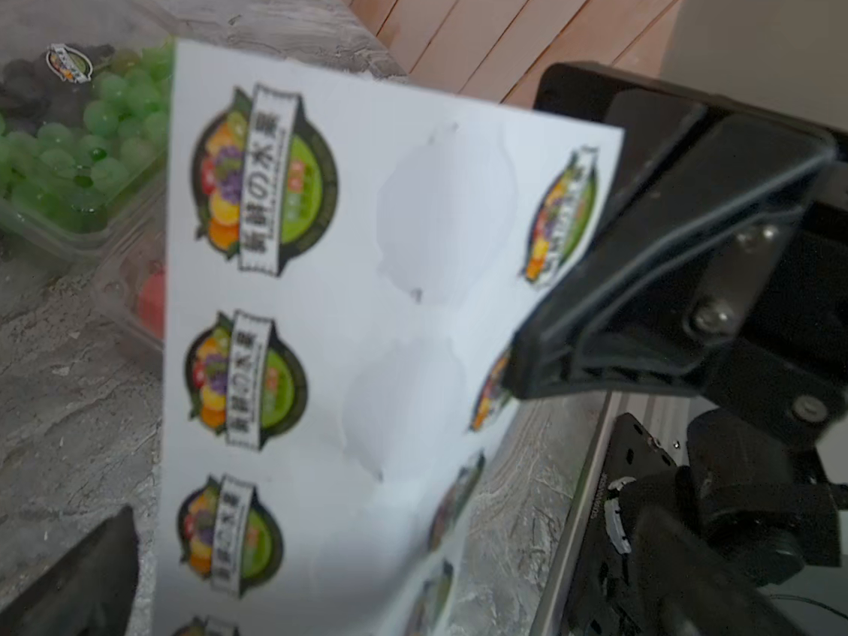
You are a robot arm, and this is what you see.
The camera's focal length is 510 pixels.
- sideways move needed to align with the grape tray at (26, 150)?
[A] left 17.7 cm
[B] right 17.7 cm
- [A] left 17.7 cm
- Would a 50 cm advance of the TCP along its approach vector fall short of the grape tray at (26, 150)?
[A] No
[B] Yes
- [A] No
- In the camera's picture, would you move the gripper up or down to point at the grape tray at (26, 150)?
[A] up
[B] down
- [A] up
